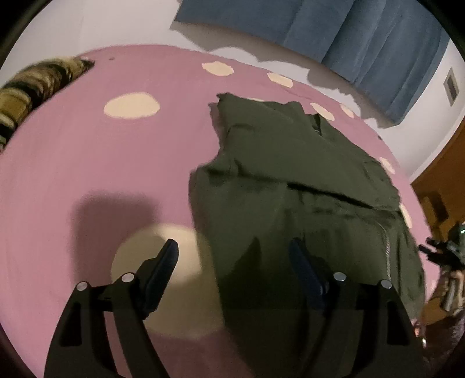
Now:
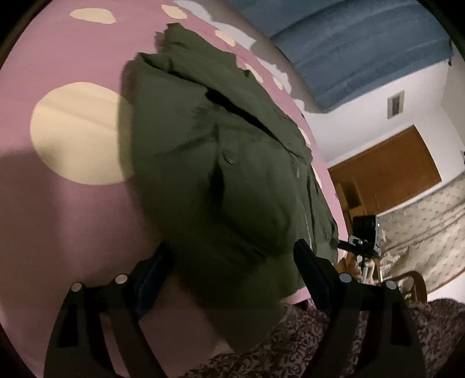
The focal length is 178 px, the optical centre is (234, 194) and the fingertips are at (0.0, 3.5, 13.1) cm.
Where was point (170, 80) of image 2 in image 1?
[242, 187]
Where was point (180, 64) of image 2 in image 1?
[249, 164]
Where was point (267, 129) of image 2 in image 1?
[353, 200]
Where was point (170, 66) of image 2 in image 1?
[238, 169]
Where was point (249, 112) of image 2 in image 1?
[333, 192]
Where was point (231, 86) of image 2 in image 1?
[310, 166]
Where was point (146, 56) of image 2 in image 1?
[209, 165]
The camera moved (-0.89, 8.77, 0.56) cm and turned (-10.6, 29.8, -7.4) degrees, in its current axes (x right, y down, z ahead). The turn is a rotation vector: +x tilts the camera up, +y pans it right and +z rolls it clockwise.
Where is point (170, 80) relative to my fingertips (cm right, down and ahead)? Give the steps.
Match in image 1: (242, 187)
Lens distortion: too large to triangulate
Depth by eye ≈ 16.1 cm
Right of the camera ≈ -7.2 cm
Down from the camera ≈ -12.7 cm
Offset = (right, down, depth) - fingertips = (-7.2, -12.7, 16.1) - (0.0, 3.5, 13.1) = (-7.2, -16.2, 3.0) cm
Between the fingers? no
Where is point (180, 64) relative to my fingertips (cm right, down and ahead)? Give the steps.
Match in image 1: (249, 164)
Lens distortion: too large to triangulate
Depth by eye ≈ 16.8 cm
Right of the camera ≈ -6.7 cm
Down from the camera ≈ -15.9 cm
Offset = (right, down, depth) - fingertips = (-6.7, -15.9, 16.8) - (0.0, 3.5, 13.1) = (-6.7, -19.4, 3.7) cm
Between the fingers? no
